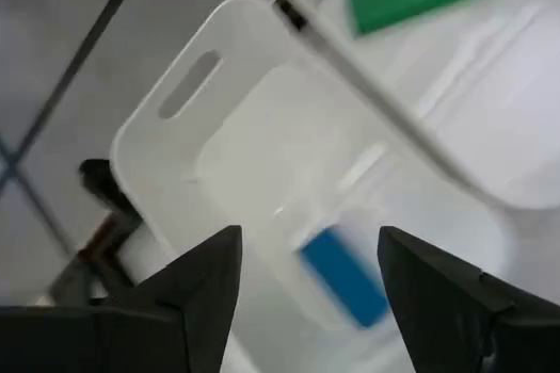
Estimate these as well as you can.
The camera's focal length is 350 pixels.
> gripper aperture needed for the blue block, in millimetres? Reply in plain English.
Width-wise, the blue block comes in at 26 millimetres.
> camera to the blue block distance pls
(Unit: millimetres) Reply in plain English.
The distance from the camera to the blue block is 229 millimetres.
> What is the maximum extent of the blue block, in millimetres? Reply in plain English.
A ruler laid along the blue block would read about 65 millimetres.
